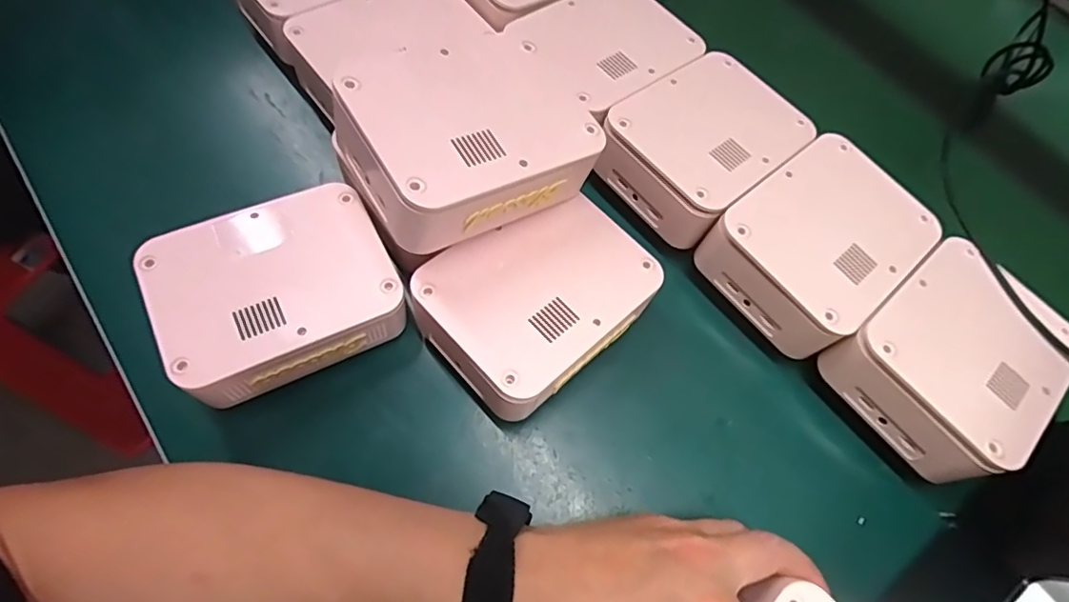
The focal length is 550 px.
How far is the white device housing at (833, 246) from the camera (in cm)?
34.9
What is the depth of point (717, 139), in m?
0.356
